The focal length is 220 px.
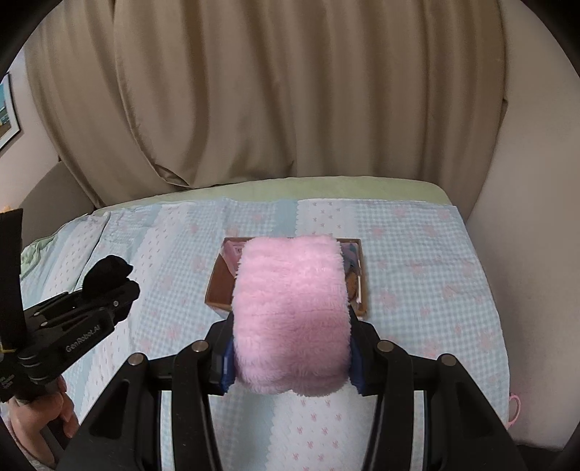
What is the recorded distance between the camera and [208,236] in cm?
67.5

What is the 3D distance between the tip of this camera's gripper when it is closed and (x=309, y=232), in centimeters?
50.5

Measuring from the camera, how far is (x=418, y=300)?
0.449 meters

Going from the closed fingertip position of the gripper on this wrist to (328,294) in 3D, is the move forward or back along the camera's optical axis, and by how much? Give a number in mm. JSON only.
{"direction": "back", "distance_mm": 34}

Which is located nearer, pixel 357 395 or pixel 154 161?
pixel 357 395

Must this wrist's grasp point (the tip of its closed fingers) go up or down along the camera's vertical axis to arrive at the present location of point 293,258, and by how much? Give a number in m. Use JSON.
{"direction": "up", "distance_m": 0.031}

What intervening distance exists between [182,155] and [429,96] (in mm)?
947

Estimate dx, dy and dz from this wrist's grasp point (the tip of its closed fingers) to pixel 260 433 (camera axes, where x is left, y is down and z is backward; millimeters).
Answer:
(60, 331, -194)

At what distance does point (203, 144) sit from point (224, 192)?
21.5cm

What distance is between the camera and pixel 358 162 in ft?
2.529

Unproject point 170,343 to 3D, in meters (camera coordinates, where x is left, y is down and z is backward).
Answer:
(0.298, 0.240, -0.466)

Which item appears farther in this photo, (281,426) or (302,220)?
(302,220)

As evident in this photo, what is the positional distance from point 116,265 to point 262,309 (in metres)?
0.158

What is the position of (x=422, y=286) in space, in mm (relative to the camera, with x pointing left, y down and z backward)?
(-320, 94, -468)

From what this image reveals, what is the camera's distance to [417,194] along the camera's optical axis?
677 mm

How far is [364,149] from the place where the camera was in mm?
726

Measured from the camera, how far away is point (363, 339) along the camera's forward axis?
0.082 m

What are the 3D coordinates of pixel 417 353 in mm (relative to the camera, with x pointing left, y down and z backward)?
(-267, 223, -377)

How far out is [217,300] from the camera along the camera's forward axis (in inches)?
18.25

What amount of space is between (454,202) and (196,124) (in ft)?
3.387

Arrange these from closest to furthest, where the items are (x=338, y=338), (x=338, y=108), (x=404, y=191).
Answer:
1. (x=338, y=338)
2. (x=338, y=108)
3. (x=404, y=191)

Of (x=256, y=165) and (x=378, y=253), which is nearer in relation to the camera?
(x=378, y=253)

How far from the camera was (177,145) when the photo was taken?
2.300ft

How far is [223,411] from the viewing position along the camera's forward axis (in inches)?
14.11

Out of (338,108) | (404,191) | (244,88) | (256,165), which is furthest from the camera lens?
(256,165)

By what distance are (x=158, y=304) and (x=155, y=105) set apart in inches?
26.53

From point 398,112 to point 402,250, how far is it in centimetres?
48.8
